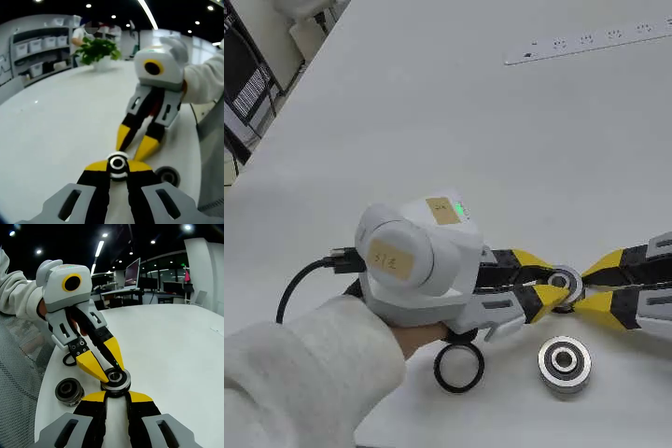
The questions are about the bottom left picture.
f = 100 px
Taking 7 inches as the threshold, is the wheel near (116, 380) beyond it from the camera? (Y/N)
=> N.
Depth estimate for the point at (146, 267), please.
=> 136.6 inches.
How distant is the point at (197, 355) from the wheel near (116, 380)?
=> 7.3 inches.
distance camera the point at (146, 375)
=> 5.5 inches.
Pick the farther one: the point at (89, 378) or the point at (181, 275).
=> The point at (181, 275).
Work out how far the point at (146, 267) is from the point at (68, 403).
=> 194.0 inches.
Give me the depth of the point at (68, 403).
=> 3.8 inches.
In this image, is the point at (107, 300) over 200 inches away from the camera? (Y/N)
=> N.
